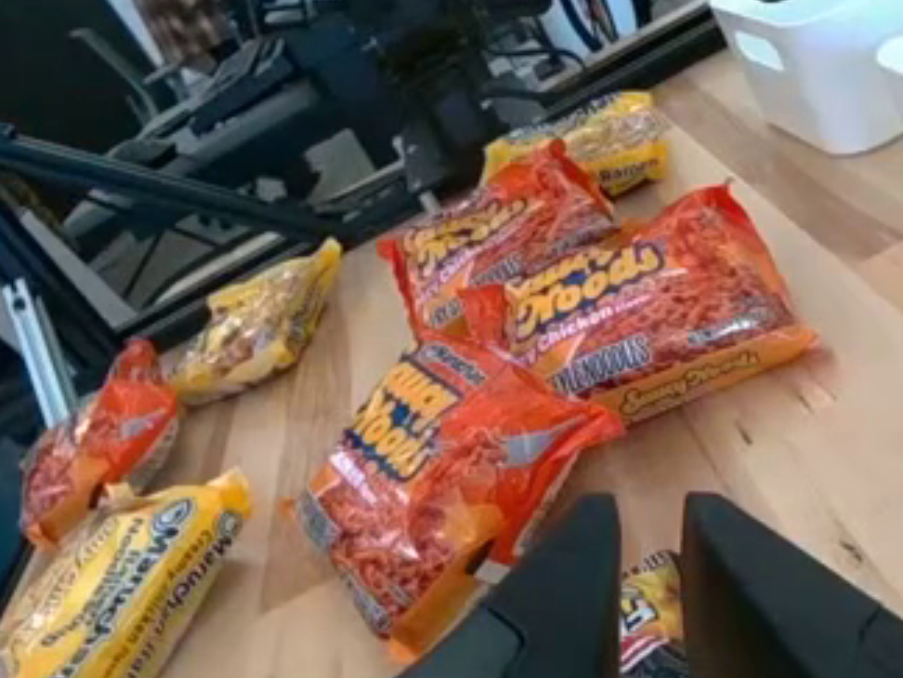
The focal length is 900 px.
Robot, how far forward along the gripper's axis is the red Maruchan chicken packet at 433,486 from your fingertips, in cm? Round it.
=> 19 cm
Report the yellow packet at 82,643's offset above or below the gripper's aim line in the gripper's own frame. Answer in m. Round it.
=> Down: 0.18 m
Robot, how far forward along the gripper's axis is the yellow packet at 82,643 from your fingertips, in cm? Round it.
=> 21 cm
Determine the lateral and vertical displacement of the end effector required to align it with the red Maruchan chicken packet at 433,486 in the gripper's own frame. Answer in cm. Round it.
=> Left: 6 cm, down: 9 cm
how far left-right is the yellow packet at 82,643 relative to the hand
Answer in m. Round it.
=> Left: 0.21 m
